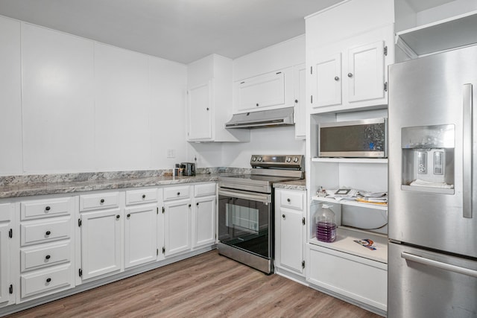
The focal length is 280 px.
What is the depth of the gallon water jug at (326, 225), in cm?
251.0
